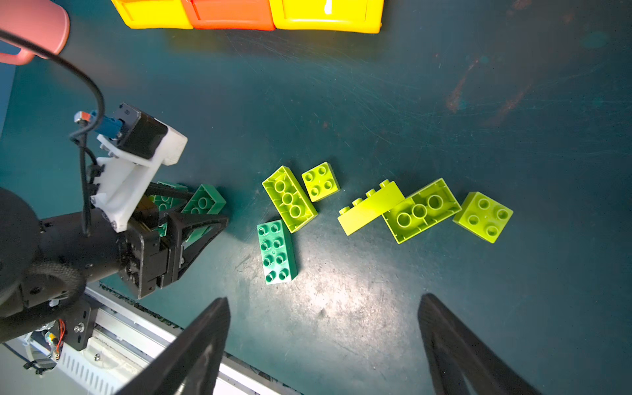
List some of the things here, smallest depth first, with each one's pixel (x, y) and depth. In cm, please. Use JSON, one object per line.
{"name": "lime green toy brick", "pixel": [481, 215], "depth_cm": 20.2}
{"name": "lime green toy brick", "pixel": [363, 212], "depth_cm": 21.6}
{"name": "lime green toy brick", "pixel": [434, 203], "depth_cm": 21.8}
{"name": "lime green toy brick", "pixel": [320, 182], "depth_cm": 24.3}
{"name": "lime green toy brick", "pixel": [293, 205], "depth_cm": 25.0}
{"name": "lime green toy brick", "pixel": [276, 249], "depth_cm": 25.1}

